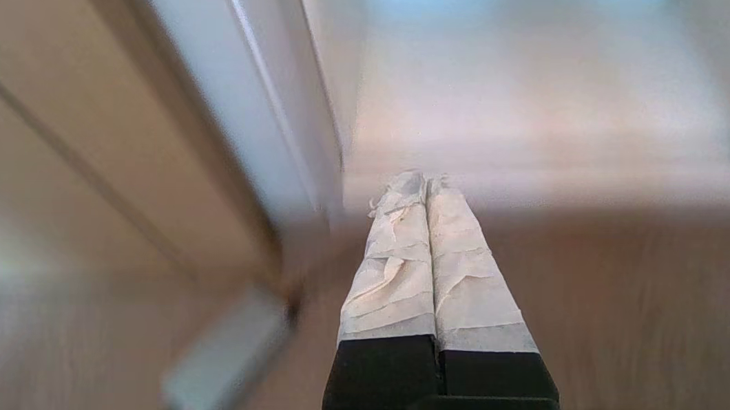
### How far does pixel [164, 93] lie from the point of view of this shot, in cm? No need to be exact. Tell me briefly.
Looks like 48 centimetres.

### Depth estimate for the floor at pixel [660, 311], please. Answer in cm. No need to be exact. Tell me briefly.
Close to 75 centimetres.

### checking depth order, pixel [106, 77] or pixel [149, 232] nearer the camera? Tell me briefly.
Pixel [106, 77], by the look of it.

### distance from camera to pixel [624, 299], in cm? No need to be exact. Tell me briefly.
Looks like 77 centimetres.

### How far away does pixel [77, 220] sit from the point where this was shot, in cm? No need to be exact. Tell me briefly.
67 centimetres from the camera.

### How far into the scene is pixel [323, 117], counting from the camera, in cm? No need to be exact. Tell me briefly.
Estimated at 74 centimetres.

